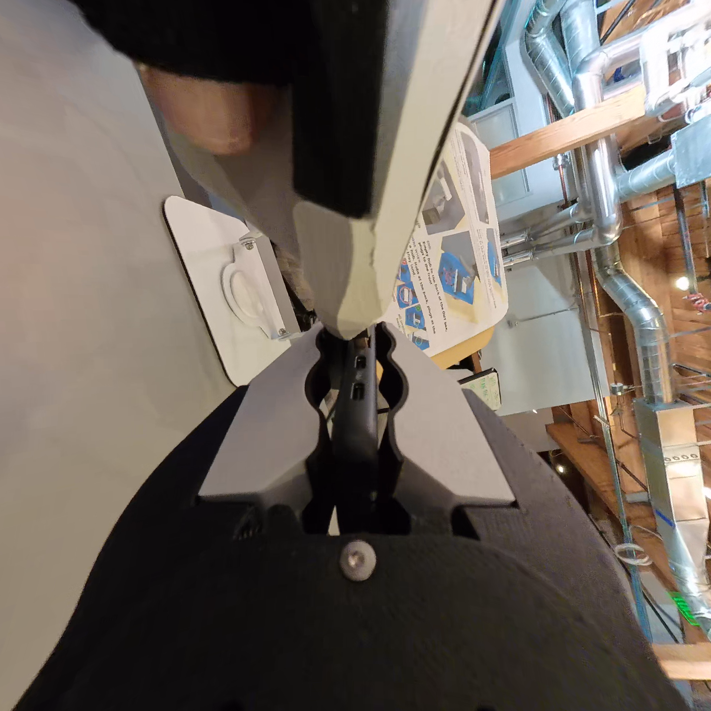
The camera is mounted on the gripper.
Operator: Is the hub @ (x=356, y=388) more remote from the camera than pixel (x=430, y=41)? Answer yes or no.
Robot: yes
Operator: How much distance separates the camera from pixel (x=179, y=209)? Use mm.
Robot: 326 mm
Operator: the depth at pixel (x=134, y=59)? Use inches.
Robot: 1.7 in
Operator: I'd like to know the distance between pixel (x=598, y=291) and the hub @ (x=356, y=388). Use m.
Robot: 4.355 m
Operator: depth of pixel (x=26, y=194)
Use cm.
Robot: 19.8 cm
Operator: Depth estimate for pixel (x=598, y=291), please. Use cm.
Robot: 338.5 cm
